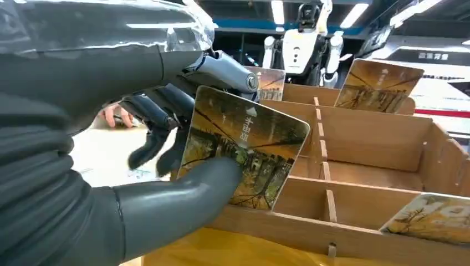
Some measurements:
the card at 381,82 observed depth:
20 centimeters
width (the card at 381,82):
5 centimeters
